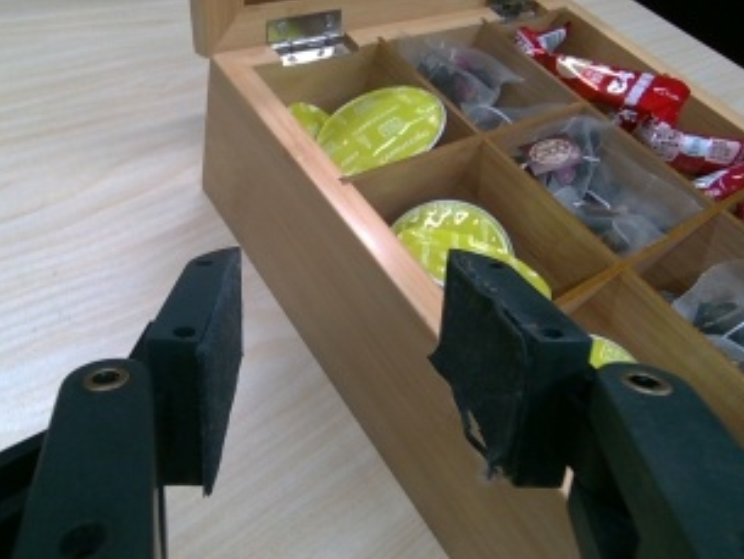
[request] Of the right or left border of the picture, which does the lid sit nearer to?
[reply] left
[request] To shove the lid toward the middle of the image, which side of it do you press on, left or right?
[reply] left
